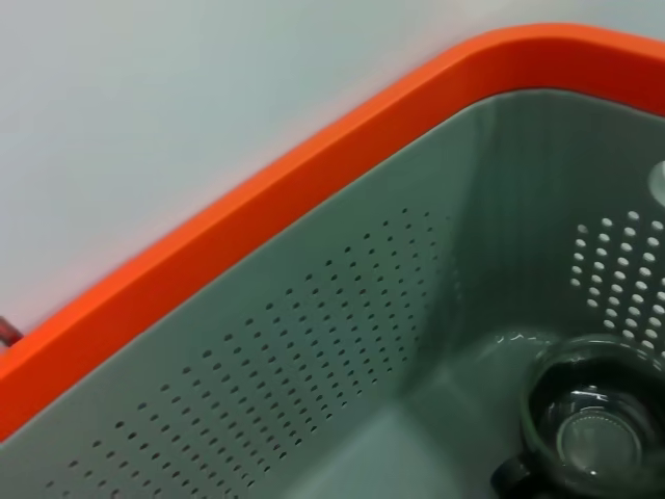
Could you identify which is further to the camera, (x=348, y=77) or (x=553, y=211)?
(x=553, y=211)

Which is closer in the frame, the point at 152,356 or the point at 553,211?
the point at 152,356

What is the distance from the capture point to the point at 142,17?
0.170m

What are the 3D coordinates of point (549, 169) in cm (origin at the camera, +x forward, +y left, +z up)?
(27.5, -9.6, 3.6)

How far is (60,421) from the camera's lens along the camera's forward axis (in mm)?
219

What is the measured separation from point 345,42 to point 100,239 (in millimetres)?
104

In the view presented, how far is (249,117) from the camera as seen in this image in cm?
20.9

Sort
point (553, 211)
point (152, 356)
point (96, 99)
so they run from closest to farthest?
point (96, 99) < point (152, 356) < point (553, 211)

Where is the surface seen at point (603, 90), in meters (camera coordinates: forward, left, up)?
(0.237, -0.103, 0.061)

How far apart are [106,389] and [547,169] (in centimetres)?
19.8

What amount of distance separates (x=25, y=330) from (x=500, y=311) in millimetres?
243

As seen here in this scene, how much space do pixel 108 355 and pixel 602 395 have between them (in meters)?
0.240

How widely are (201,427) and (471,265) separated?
152 mm

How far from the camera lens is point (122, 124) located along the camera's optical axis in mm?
183

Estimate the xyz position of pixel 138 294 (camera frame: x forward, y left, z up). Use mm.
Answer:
(211, 62, -14)

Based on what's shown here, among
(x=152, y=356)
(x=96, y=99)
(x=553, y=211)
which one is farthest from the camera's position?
(x=553, y=211)

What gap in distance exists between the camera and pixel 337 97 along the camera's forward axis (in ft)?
0.747

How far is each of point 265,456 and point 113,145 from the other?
0.185 meters

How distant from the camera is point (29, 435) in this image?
21.3 cm

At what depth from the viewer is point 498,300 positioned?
346 millimetres

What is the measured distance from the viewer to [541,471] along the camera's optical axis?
29.6 cm

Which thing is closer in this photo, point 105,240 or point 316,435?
point 105,240

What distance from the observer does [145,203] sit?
20.3cm
